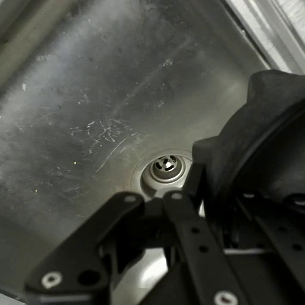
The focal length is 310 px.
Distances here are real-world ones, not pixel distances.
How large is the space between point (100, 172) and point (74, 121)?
8.5 cm

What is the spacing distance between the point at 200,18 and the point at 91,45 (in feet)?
0.395

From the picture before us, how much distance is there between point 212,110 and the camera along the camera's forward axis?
0.396 m

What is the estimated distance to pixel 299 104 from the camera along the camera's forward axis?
0.386 feet

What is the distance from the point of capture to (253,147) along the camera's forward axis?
4.84 inches

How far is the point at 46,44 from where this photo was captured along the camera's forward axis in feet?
1.071

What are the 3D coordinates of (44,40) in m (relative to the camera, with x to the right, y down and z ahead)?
(-0.114, -0.118, 0.323)

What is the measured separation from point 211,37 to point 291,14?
133 millimetres

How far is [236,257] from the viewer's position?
0.094m

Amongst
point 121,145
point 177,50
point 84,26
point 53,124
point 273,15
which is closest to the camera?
point 273,15

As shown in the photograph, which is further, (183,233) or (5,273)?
(5,273)

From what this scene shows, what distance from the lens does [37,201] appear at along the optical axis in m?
0.431

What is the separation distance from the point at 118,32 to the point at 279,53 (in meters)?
0.173

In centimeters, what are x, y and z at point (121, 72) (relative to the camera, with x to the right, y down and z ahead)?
(-3.6, -9.3, 35.5)

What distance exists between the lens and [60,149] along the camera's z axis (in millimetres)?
398

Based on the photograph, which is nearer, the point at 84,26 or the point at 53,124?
the point at 84,26

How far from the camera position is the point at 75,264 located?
89mm

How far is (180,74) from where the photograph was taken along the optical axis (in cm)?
36.4

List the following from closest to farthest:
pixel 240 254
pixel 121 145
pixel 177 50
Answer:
1. pixel 240 254
2. pixel 177 50
3. pixel 121 145

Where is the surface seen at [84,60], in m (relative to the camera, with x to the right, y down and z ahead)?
(-0.076, -0.103, 0.342)

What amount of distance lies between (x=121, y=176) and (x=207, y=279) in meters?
0.365

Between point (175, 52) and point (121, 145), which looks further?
point (121, 145)

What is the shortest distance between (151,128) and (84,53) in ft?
0.409
